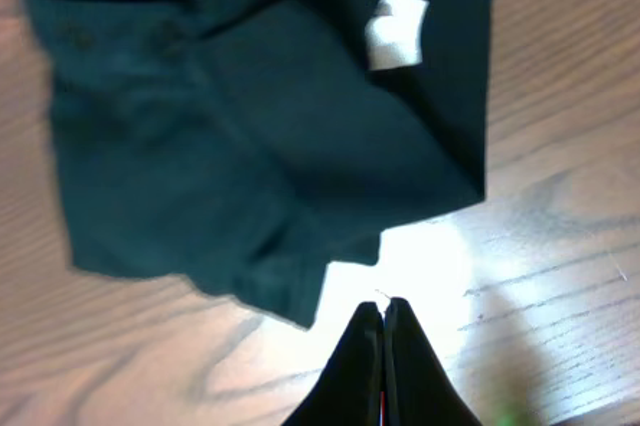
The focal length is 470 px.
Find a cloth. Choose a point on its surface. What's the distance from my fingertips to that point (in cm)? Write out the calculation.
Where the fingertips would meet: at (382, 336), depth ≈ 9.5 cm
Cloth: at (251, 151), depth ≈ 23.4 cm
Ahead = object depth - fingertip depth = 23.4 - 9.5 = 13.9 cm
Right of the fingertips ≈ -6.6 cm
Down from the fingertips ≈ -4.1 cm
Distance = √(ahead² + right² + down²) = √(13.9² + (-6.6)² + (-4.1)²) = 15.9 cm
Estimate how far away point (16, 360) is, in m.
0.287
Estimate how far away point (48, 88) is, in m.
0.232
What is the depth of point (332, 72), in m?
0.221
